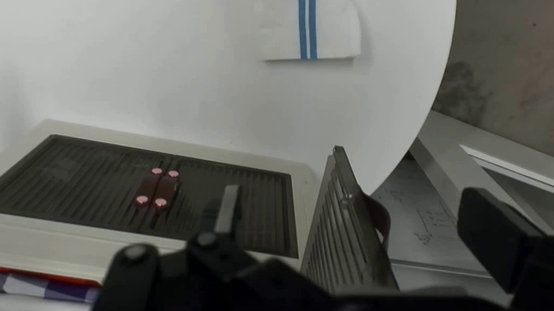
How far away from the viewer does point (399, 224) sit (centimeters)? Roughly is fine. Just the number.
114
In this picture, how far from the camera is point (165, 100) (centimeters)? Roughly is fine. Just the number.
65
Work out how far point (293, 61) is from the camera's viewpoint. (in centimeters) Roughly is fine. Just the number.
61
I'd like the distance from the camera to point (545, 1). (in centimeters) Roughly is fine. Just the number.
137
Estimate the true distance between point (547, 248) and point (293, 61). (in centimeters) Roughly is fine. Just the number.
53
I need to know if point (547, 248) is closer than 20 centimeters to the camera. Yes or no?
yes
